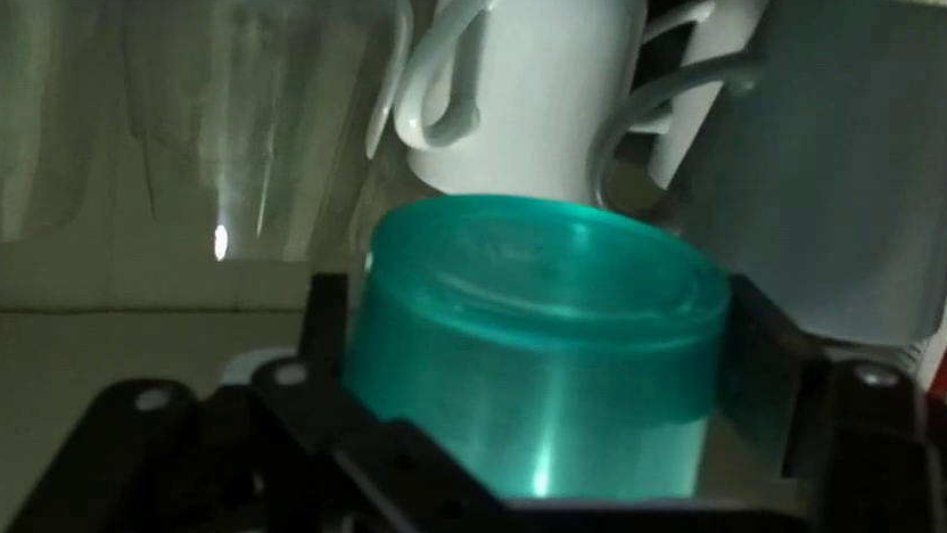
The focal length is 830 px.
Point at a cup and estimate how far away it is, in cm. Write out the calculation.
Pixel: (540, 320)
Opposite edges: (360, 311), (713, 389)
Apparent span = √((713 − 360)² + (389 − 311)²) = 362 px
Physical span ≈ 6.3 cm
Distance = focal length × physical span / apparent span = 830 × 6.3 / 362 = 14.4 cm
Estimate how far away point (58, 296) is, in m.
0.502
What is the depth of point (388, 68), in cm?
26.3
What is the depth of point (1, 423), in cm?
41.1
